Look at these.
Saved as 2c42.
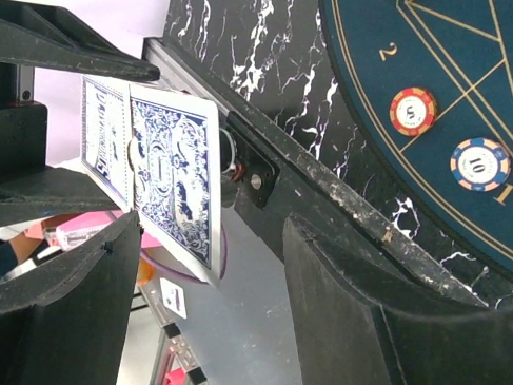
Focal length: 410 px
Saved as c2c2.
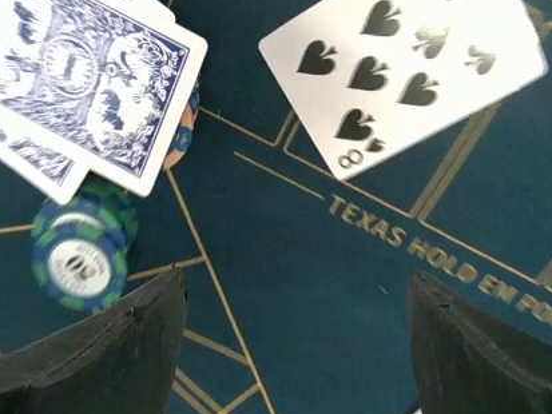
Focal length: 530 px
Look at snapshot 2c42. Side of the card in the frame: left.
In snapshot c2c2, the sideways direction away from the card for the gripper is right.
